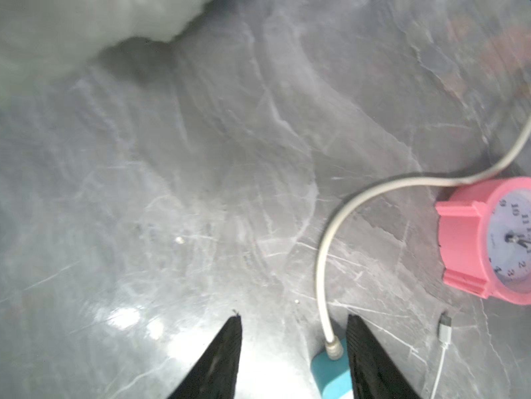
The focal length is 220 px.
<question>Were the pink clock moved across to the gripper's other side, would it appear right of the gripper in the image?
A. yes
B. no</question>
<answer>B. no</answer>
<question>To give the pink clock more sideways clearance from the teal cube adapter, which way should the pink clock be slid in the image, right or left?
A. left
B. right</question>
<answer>B. right</answer>
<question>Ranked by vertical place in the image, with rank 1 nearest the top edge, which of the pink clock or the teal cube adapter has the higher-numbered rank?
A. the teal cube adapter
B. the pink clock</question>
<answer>A. the teal cube adapter</answer>
